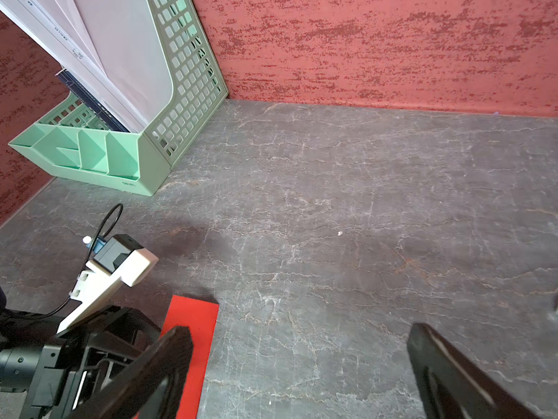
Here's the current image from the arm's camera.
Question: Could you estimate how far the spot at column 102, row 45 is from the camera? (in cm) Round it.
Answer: Approximately 40cm

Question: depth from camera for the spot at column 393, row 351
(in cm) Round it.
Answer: Approximately 24cm

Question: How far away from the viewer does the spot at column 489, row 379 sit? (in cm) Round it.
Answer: Approximately 6cm

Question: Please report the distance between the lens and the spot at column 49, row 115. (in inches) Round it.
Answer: Approximately 23in

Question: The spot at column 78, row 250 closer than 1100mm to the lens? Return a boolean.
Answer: True

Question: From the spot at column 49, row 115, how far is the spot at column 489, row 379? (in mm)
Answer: Approximately 810mm

